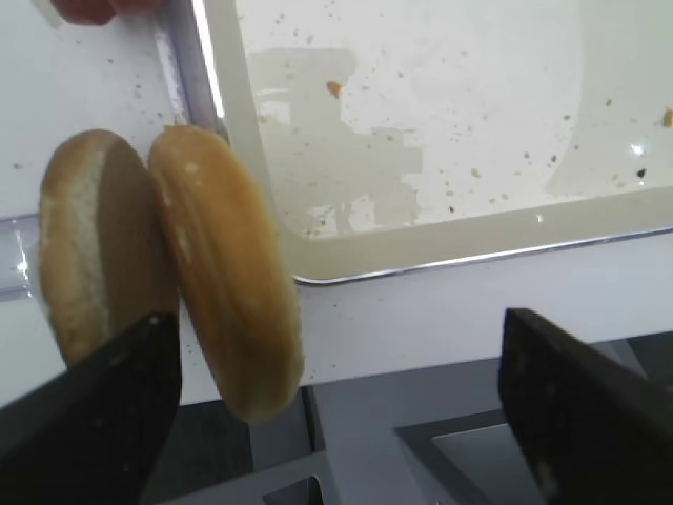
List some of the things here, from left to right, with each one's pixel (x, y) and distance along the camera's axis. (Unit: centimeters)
1. bread roll: [105, 264]; 13.4 cm
2. bread roll: [238, 290]; 12.7 cm
3. white tray: [382, 136]; 20.8 cm

